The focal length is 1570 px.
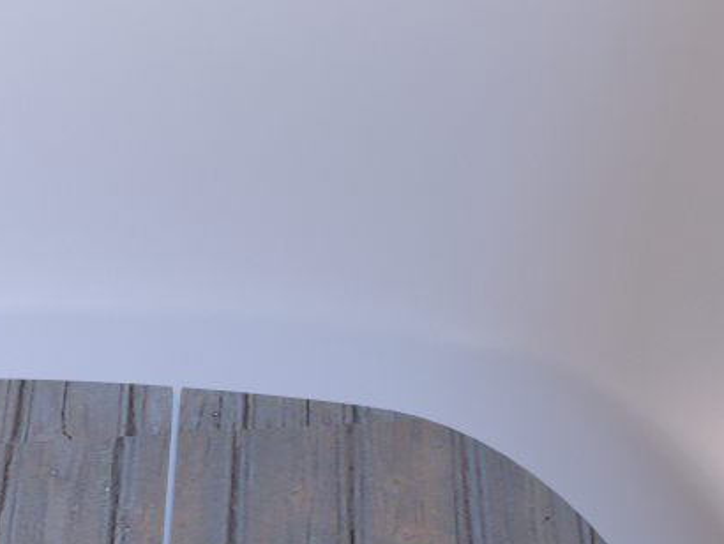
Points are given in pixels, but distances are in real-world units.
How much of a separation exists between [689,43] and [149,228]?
1.50 feet

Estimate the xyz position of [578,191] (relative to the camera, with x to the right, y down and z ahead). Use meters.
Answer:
(0.16, -0.06, 1.14)

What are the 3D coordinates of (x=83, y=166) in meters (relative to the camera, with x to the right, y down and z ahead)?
(-0.22, -0.08, 1.22)

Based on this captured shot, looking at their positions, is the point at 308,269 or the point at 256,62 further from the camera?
the point at 308,269

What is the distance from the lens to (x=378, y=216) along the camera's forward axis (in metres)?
1.20

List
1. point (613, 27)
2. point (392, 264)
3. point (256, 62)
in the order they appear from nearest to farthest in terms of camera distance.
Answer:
point (613, 27), point (256, 62), point (392, 264)

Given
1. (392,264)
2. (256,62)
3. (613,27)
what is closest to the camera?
(613,27)

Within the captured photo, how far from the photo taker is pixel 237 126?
3.86ft

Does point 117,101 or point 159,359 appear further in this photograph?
point 159,359

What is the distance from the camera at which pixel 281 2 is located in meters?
1.10

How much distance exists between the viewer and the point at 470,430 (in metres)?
1.22

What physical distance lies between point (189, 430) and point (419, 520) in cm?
20

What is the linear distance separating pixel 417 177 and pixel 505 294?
12 centimetres

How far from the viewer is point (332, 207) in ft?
3.95

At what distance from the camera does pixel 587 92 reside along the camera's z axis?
43.0 inches

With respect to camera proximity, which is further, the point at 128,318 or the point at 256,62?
the point at 128,318

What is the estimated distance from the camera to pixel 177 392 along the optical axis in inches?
49.8

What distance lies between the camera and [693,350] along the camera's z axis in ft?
3.71

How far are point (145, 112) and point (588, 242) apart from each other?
35 centimetres

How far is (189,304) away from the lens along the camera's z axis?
1268 millimetres

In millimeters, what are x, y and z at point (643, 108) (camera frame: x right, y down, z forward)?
(196, -114, 1080)

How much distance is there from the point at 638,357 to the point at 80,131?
1.49 ft

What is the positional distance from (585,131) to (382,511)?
323mm
